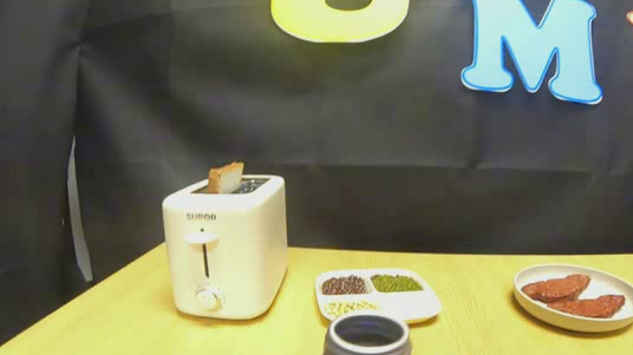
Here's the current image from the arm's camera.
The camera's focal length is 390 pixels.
<question>The spot at pixel (630, 21) and the white toaster located at (223, 248): which is further from the camera?</question>
<answer>the spot at pixel (630, 21)</answer>
<question>Does the spot at pixel (450, 231) appear closer to the camera than the wooden table located at (104, 348) in this picture?</question>
<answer>no</answer>
<question>Find the depth of the spot at pixel (566, 324). No need to be exact.</question>
<answer>36 cm</answer>
<question>What's the z-distance of the spot at pixel (178, 172) from the camera? No need to be exact.</question>
<answer>79 cm</answer>
<question>The wooden table located at (104, 348) is how far from the white toaster located at (223, 248)? No need to be exact.</question>
<answer>19 cm</answer>
<question>Where along the depth axis is the spot at pixel (476, 10), counting from the camera? No need to be exact.</question>
<answer>71 cm</answer>
